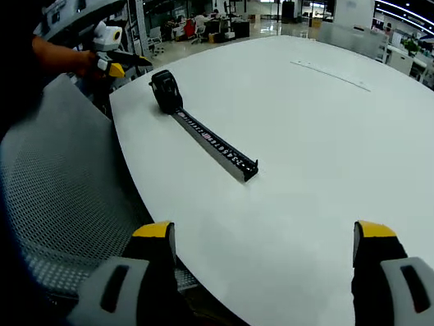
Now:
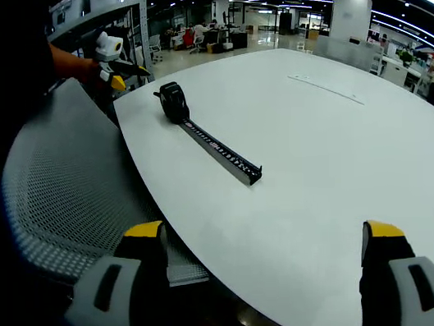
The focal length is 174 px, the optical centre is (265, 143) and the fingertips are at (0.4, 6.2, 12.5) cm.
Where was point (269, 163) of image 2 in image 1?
[266, 155]
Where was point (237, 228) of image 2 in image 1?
[230, 228]
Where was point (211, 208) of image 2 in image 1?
[201, 208]
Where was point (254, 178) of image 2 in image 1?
[249, 174]
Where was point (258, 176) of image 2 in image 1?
[253, 172]
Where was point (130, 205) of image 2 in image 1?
[121, 209]
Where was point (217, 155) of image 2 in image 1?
[210, 148]
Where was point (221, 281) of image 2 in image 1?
[205, 287]
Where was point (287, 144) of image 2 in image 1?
[287, 135]
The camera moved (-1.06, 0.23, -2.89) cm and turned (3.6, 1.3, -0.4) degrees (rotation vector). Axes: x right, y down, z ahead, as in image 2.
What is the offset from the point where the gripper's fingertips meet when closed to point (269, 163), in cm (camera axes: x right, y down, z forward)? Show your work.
In image 1: (266, 155)
Lens distortion: small
Corrected for the turn = (266, 155) rotated by (-3.6, -1.3, 0.4) degrees = (262, 166)
Parallax in x = 262 - 269 = -7 px, too small to triangulate
Estimated depth: about 28.5 cm
Right of the camera = (x - centre x) * depth / focal length = (269 - 265) * 28.5 / 174 = 0.7 cm
Down from the camera = (y - centre y) * depth / focal length = (163 - 143) * 28.5 / 174 = 3.3 cm
Offset = (right, down, depth) - fingertips = (0.7, 3.3, 28.5) - (0.4, 6.2, 12.5) = (0.3, -2.9, 16.0) cm
If I closed now, would that point be between the fingertips? no
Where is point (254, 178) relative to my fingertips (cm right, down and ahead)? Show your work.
In image 1: (249, 174)
Lens distortion: small
Corrected for the turn = (249, 174) rotated by (-3.6, -1.3, 0.4) degrees = (245, 185)
Parallax in x = 245 - 254 = -9 px, too small to triangulate
Estimated depth: about 24.9 cm
Right of the camera = (x - centre x) * depth / focal length = (254 - 265) * 24.9 / 174 = -1.6 cm
Down from the camera = (y - centre y) * depth / focal length = (178 - 143) * 24.9 / 174 = 5.0 cm
Offset = (right, down, depth) - fingertips = (-1.6, 5.0, 24.9) - (0.4, 6.2, 12.5) = (-2.0, -1.2, 12.4) cm
If I closed now, would that point be between the fingertips? no
